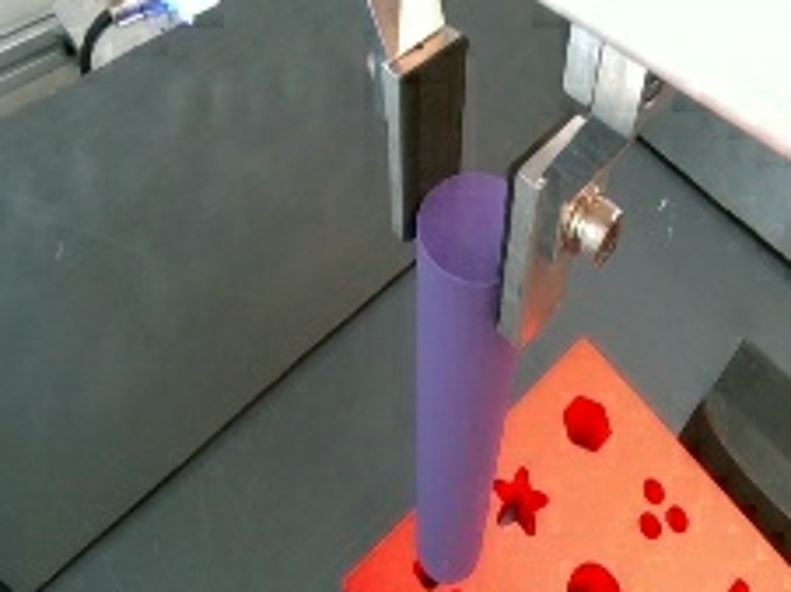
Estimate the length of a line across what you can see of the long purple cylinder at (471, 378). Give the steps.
Physical size ≈ 3.0 cm
Opposite edges: (419, 377), (510, 379)
Size in the image = sqrt((510 - 419)^2 + (379 - 377)^2) = 91 px
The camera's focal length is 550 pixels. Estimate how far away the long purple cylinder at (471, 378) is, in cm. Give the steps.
Distance from the camera = focal length * physical size / size in the image = 550 * 3.0 / 91 = 18.1 cm
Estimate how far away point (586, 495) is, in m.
0.364
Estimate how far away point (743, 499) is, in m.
0.379
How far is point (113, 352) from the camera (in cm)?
37.7
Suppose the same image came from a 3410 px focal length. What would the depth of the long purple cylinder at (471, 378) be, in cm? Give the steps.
Distance from the camera = focal length * physical size / size in the image = 3410 * 3.0 / 91 = 112.4 cm
